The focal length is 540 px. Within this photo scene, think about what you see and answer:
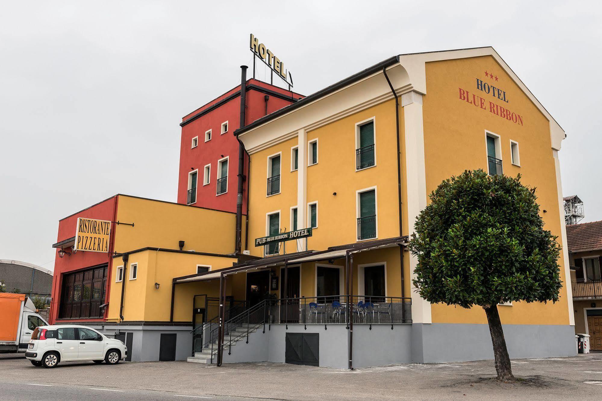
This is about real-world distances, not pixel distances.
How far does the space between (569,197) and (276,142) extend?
41.5m

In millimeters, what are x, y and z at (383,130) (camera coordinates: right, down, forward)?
(3180, -2700, 20828)

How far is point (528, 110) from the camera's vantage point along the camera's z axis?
25422mm

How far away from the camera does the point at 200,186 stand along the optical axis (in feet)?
104

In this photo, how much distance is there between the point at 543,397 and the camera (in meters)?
10.9

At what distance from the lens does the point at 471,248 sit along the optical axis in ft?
42.0

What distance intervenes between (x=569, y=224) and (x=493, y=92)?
34.9 metres

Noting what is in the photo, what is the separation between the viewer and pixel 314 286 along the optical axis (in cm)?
2150

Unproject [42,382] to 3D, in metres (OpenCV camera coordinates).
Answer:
(-6.25, 4.41, 13.09)

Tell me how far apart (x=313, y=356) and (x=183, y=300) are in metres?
7.38

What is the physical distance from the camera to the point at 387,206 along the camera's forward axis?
20109 millimetres

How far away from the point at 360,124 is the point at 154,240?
1106cm

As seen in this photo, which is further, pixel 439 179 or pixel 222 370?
pixel 439 179

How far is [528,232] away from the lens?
43.1ft

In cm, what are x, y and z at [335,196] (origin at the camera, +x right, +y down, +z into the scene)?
(143, -16, 2242)

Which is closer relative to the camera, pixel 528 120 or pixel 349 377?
pixel 349 377

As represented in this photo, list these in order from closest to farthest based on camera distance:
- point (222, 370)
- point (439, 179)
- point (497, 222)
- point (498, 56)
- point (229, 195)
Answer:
point (497, 222) < point (222, 370) < point (439, 179) < point (498, 56) < point (229, 195)

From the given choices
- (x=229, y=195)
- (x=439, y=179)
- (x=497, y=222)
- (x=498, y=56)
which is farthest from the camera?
(x=229, y=195)

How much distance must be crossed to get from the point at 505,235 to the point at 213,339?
11714 mm

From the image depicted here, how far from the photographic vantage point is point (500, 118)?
23.6 m

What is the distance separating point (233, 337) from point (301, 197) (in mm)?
7090

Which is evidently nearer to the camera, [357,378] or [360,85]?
[357,378]

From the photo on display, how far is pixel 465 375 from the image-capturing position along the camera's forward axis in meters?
14.7
